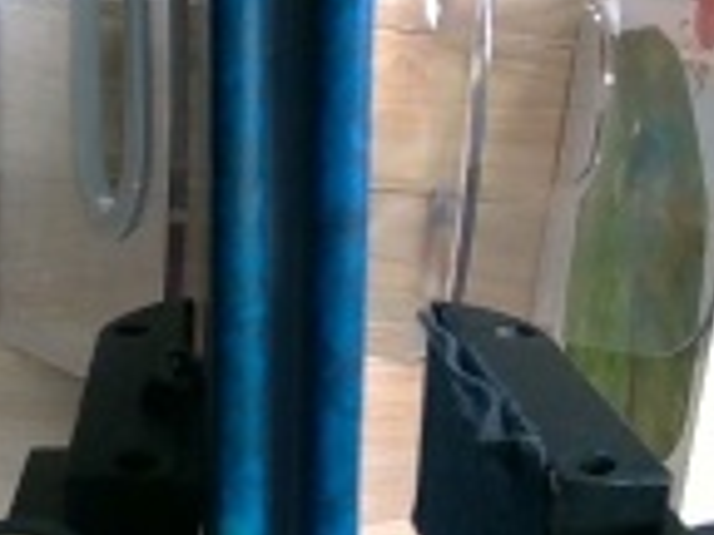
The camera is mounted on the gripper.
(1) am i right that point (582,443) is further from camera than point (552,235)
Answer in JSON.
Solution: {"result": false}
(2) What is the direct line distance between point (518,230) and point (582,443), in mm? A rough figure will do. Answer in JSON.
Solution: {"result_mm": 329}
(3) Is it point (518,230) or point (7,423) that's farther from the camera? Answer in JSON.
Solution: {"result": "point (518,230)"}
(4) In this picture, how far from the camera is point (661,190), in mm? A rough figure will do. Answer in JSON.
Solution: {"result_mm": 316}
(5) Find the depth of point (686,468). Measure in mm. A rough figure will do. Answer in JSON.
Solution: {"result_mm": 286}
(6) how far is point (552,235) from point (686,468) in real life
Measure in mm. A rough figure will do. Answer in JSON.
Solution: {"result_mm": 121}
